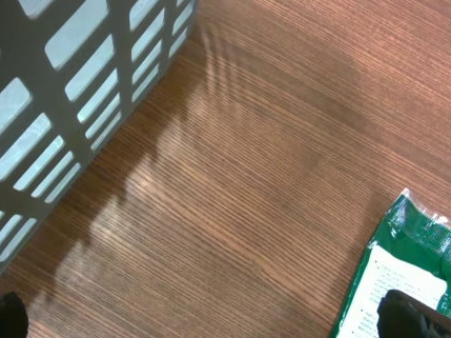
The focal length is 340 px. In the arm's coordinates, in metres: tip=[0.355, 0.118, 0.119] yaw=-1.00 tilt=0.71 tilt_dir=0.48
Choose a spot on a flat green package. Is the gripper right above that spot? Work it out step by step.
Flat green package: pixel (441, 290)
Spot straight below the gripper: (187, 291)
Error right in the image ≈ 0.168 m
Error up in the image ≈ 0.002 m
Image right, in the arm's axes = (cos(yaw), sin(yaw)) = (cos(-1.00), sin(-1.00)) = (0.540, -0.841)
Image up, in the arm's axes = (-sin(yaw), cos(yaw)) = (0.841, 0.540)
Move = error right × image right + error up × image up = 0.168 × (0.540, -0.841) + 0.002 × (0.841, 0.540) = (0.092, -0.140) m
Goal = tip + move = (0.355, 0.118) + (0.092, -0.140) = (0.447, -0.022) m
Distance to move = √(0.092² + (-0.140)²) = 0.168 m
Lined up (within 0.02 m)? 0.168 ≥ 0.02, so no
